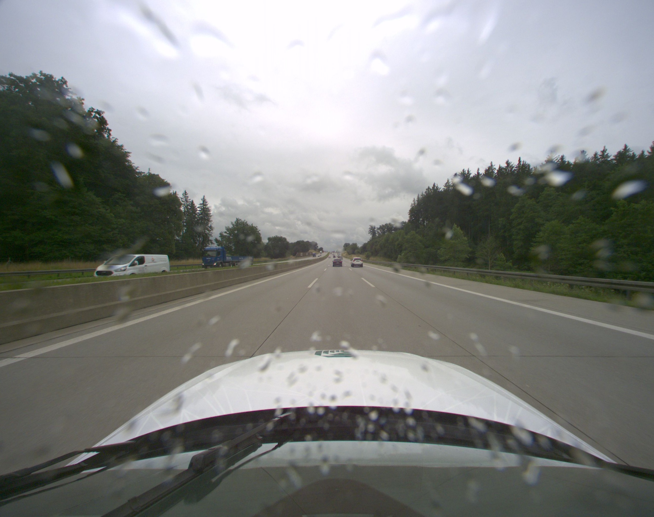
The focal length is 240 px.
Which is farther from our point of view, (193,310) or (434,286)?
(434,286)

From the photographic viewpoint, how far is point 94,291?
657 centimetres

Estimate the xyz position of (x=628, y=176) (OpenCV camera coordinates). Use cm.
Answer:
(5666, -1517, 4666)

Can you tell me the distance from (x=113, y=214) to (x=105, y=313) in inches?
1833

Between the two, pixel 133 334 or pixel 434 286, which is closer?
pixel 133 334

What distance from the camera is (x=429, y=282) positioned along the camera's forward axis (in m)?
15.1

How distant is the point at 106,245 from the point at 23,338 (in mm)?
44504

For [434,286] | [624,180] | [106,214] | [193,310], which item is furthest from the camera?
[624,180]

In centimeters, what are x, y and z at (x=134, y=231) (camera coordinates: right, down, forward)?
(-3469, -447, 4313)

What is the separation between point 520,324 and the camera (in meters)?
5.55

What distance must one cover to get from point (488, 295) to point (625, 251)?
117ft

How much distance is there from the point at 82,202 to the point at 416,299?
4910cm

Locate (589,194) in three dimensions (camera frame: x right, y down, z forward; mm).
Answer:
(59393, -14213, 56322)

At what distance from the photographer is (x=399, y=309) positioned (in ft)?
23.8

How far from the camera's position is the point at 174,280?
9843mm

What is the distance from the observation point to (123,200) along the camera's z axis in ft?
163

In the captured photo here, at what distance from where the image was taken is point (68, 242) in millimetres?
34478

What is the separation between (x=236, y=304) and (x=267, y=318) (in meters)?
2.57

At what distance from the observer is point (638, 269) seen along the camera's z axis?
27110 millimetres

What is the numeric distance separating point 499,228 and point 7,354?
83.3 m

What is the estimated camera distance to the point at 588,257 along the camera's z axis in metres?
34.5

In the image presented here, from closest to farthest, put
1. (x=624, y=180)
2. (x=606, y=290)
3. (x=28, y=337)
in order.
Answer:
(x=28, y=337) < (x=606, y=290) < (x=624, y=180)

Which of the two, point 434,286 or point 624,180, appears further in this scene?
point 624,180
